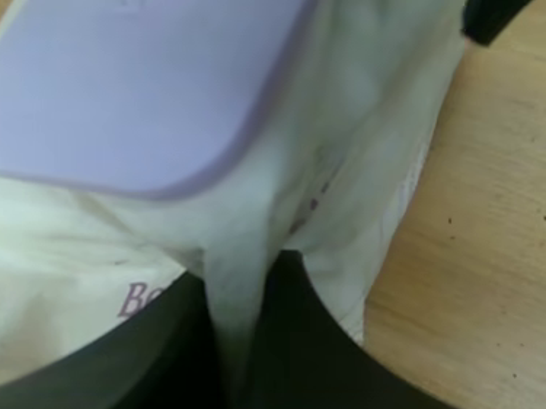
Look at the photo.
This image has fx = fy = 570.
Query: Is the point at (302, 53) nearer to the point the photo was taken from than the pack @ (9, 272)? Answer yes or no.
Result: yes
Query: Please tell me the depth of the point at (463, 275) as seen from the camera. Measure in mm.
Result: 164 mm
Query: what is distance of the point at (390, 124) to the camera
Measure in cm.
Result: 14.3 cm
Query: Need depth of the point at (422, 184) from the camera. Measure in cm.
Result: 17.5 cm
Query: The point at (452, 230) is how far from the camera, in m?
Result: 0.169 m
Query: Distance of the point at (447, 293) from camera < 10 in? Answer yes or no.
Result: yes
